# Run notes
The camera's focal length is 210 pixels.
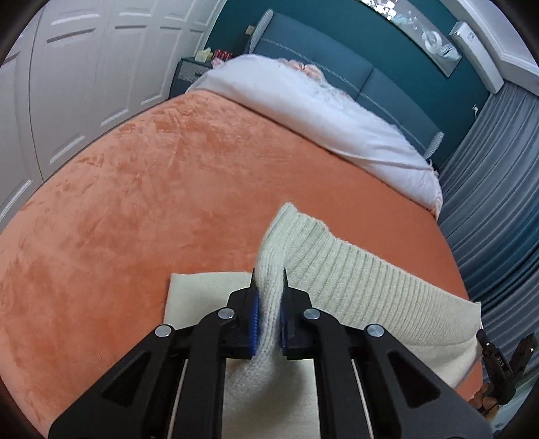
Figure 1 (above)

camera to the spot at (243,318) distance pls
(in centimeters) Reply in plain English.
That's 7.8 centimetres.
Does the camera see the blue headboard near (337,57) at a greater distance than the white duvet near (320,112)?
Yes
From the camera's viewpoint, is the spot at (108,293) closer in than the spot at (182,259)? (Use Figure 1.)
Yes
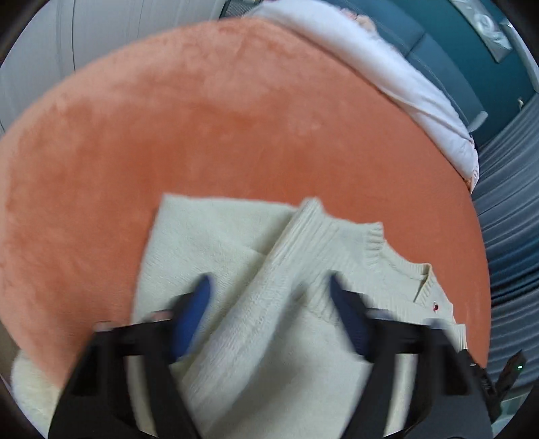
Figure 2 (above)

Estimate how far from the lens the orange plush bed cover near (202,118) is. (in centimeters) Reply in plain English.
19.7 centimetres or so.
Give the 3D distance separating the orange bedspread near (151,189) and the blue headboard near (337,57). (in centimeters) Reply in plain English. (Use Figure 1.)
Somewhere around 161.6 centimetres.
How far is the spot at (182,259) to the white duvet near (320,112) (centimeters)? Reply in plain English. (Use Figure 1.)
Close to 77.1 centimetres.
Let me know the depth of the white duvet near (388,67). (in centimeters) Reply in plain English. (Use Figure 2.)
Depth: 57.3 centimetres.
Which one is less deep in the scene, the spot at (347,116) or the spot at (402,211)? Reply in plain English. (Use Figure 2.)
The spot at (402,211) is nearer the lens.
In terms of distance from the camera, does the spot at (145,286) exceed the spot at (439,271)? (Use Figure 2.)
No
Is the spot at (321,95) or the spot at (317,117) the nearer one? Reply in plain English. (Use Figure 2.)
The spot at (317,117) is nearer the lens.
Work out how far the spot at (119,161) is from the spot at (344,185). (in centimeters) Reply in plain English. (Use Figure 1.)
Estimated: 63.9 centimetres.
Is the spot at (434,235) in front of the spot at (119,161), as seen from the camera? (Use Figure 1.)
No
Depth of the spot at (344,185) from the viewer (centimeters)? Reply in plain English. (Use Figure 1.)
Close to 65.9 centimetres.
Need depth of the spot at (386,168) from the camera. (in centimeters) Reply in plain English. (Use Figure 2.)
About 33.4 centimetres.
